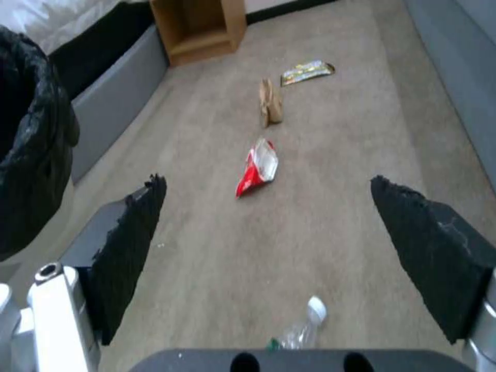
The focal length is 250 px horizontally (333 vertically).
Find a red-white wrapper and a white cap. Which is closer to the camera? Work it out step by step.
Red-white wrapper: at (262, 160), depth ~ 67.7 cm
White cap: at (315, 304), depth ~ 41.9 cm
Compare the depths: 41.9 < 67.7
Closer to the camera: white cap
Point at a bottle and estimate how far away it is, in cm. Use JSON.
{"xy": [300, 336], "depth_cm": 41.2}
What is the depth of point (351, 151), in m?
0.66
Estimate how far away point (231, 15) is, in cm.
131.5
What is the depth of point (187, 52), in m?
1.41
